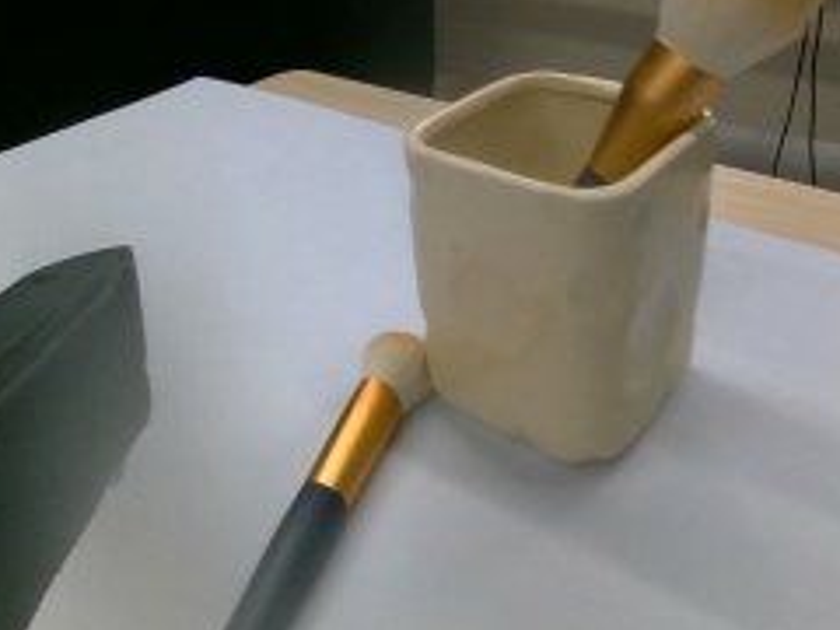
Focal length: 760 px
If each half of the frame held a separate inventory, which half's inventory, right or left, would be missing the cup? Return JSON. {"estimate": "left"}
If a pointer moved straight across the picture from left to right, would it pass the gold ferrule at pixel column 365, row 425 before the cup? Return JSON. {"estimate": "yes"}
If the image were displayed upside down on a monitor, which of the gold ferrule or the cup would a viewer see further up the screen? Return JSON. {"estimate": "the gold ferrule"}
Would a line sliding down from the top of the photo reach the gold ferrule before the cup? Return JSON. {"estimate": "no"}
